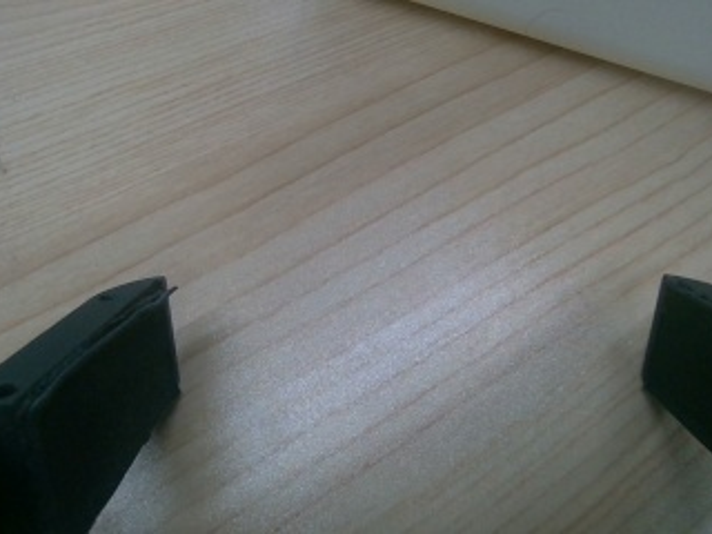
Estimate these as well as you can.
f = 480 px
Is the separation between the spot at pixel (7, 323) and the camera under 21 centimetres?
yep
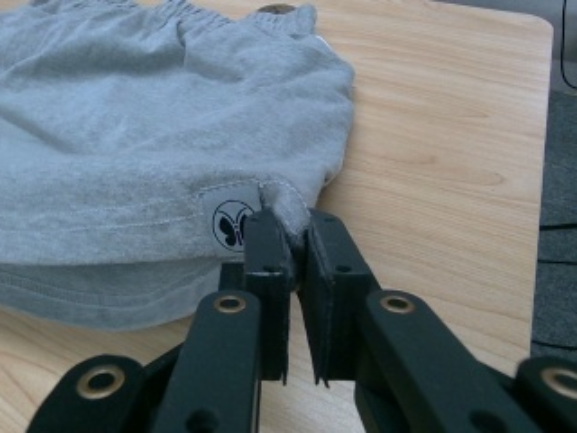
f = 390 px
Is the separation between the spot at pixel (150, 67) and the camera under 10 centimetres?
nope
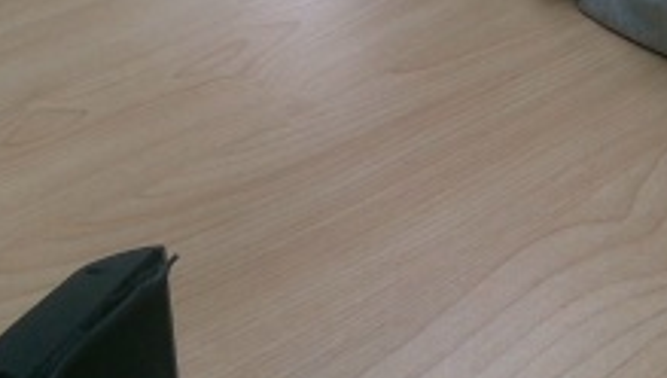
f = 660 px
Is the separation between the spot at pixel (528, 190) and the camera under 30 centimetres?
yep
